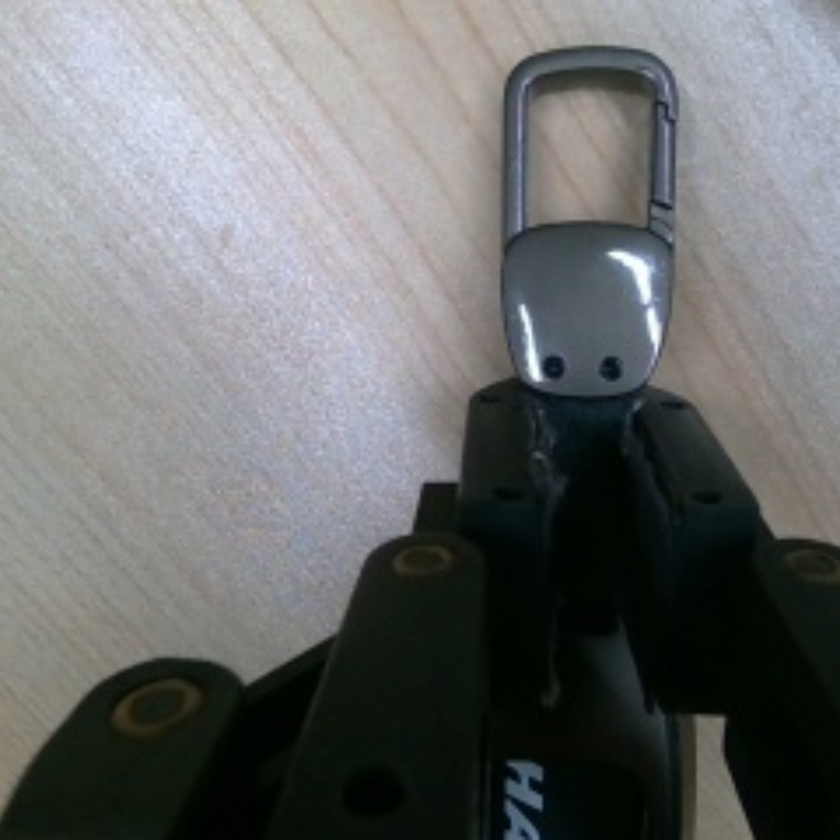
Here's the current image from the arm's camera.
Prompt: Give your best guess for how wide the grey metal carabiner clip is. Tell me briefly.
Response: 22 millimeters or so.

